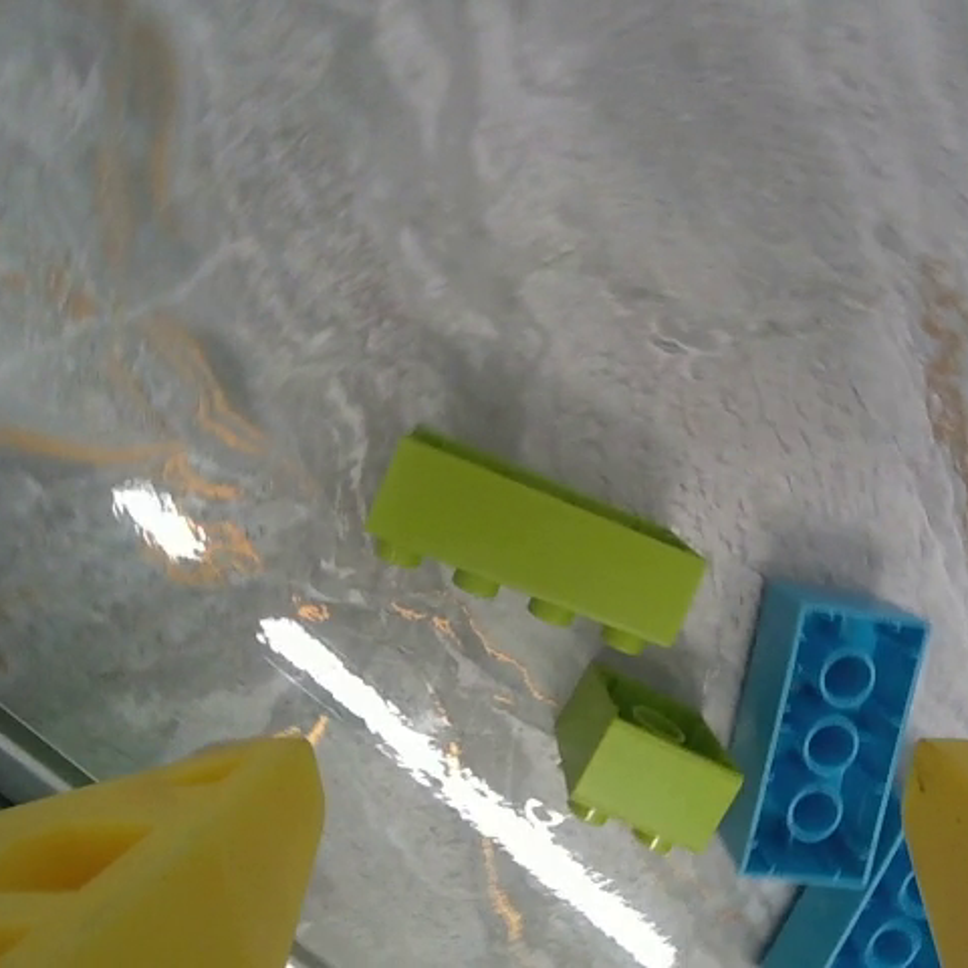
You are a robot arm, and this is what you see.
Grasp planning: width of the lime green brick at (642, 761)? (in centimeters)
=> 4.2 cm.
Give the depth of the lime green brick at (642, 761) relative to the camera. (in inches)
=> 6.2 in.
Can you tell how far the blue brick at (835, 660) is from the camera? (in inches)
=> 7.0 in.
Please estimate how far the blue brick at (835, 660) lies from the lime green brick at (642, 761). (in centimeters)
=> 5.1 cm.
